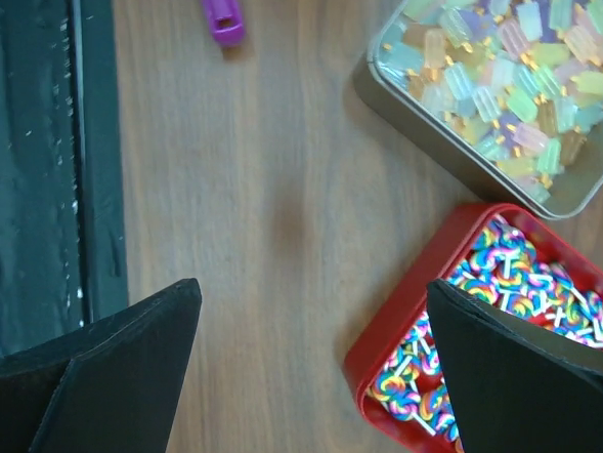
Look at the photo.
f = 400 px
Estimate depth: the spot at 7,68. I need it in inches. 11.4 in
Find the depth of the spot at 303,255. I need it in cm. 31.8 cm
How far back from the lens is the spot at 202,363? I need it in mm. 319 mm
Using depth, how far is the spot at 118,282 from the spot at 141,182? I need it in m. 0.079 m
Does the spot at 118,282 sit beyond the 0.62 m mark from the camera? no
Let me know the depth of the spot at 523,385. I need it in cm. 7.8 cm
